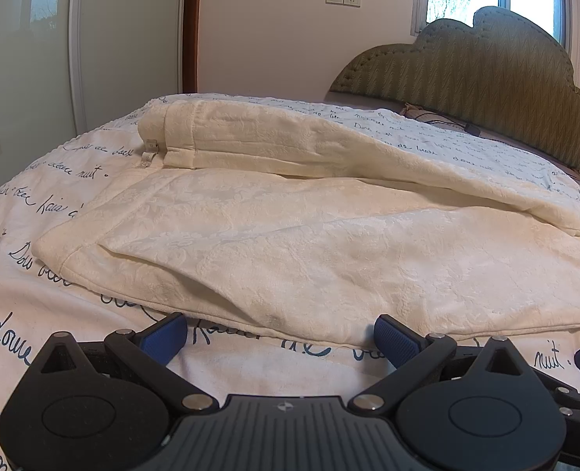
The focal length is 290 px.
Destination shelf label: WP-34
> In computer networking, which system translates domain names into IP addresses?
DNS (Domain Name System)
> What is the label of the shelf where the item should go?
The item should go to the shelf labelled WP-34.
> distance the green padded headboard at (482, 73) and pixel (318, 257)
(Unit: cm)
165.0
> What's the depth of pixel (410, 355) in this frame, in cm?
9.7
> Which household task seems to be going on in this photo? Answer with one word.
Folding
> Report the depth value at the green padded headboard at (482, 73). (Unit: cm)
112.5
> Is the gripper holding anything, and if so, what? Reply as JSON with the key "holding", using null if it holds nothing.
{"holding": null}
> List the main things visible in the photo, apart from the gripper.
Cream cloth, patterned sheet, bed, headboard, window
